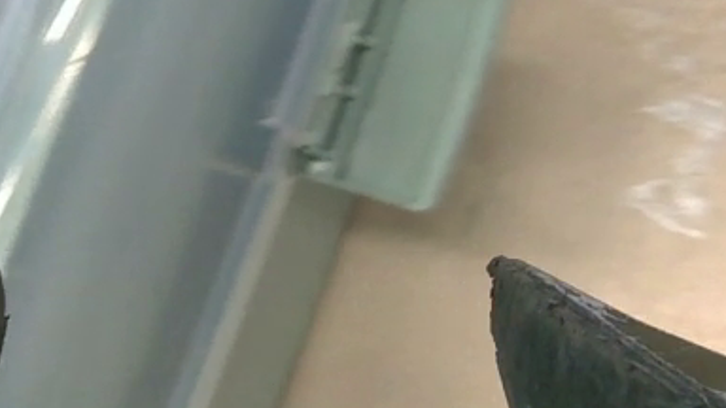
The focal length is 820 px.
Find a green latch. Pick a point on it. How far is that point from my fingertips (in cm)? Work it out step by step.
Where the fingertips would meet: at (243, 287), depth ≈ 14.8 cm
Green latch: at (424, 16), depth ≈ 30.2 cm
Forward = object depth - fingertip depth = 30.2 - 14.8 = 15.4 cm
Right of the fingertips ≈ 6.5 cm
Down from the fingertips ≈ -7.2 cm
Distance = √(forward² + right² + down²) = √(15.4² + 6.5² + (-7.2)²) = 18.2 cm
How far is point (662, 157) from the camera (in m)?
0.34
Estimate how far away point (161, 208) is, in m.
0.26
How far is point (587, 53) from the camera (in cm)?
36.5
